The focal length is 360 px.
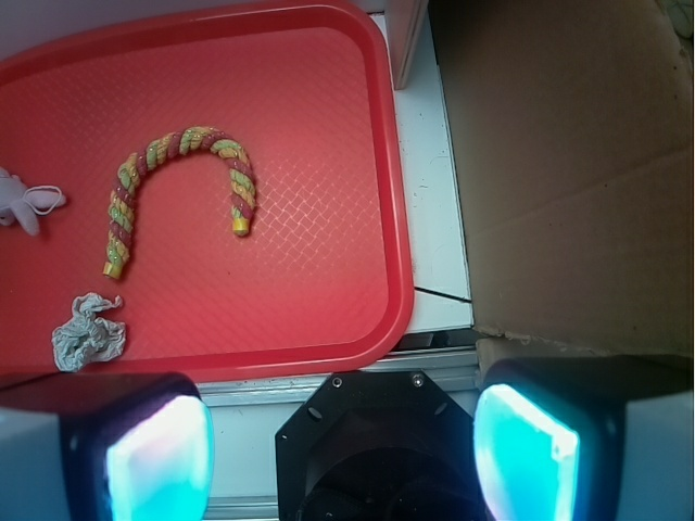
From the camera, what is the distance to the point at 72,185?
31.7 cm

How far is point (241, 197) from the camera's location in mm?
308

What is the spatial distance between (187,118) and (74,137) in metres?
0.112

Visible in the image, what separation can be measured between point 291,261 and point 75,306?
19.4cm

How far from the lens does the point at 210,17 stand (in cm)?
31.0

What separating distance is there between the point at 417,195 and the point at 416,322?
0.109 metres

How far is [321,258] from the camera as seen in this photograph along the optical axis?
0.312 m

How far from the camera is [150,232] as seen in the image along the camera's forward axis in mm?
315

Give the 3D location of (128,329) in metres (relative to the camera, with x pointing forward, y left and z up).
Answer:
(0.310, 0.178, -0.056)

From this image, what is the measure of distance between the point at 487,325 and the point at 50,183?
0.406 metres

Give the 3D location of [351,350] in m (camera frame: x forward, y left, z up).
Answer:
(0.300, -0.018, -0.071)

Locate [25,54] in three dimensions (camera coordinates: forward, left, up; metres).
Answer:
(0.316, 0.304, 0.211)

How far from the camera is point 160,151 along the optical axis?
311 mm

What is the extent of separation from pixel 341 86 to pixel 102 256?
265 mm

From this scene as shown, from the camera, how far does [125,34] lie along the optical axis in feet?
1.025

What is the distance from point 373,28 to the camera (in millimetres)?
308

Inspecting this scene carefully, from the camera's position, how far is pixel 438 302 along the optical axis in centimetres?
30.5
